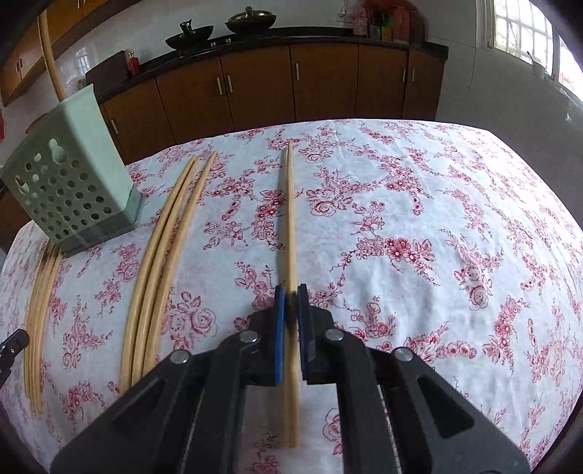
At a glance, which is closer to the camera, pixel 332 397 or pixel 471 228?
pixel 332 397

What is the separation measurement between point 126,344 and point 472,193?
1.100ft

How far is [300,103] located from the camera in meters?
1.141

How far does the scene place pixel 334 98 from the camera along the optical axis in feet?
3.762

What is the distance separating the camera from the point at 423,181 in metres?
0.193

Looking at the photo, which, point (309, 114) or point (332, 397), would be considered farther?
point (309, 114)

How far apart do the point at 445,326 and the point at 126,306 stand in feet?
0.706

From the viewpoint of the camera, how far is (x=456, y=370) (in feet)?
0.279

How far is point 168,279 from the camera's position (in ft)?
0.450

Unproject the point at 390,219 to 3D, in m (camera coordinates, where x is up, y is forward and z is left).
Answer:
(0.015, 0.164, -0.078)

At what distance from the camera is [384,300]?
12.1 cm

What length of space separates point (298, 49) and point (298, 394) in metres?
1.334

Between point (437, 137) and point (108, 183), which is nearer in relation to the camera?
point (108, 183)

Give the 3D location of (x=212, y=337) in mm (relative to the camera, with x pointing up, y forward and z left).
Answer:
(-57, 114, 45)

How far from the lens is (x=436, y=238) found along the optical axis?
14.7 cm

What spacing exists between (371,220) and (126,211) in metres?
0.213

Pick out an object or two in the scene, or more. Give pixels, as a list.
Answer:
- holder [73,182]

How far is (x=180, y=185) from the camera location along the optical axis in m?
0.206
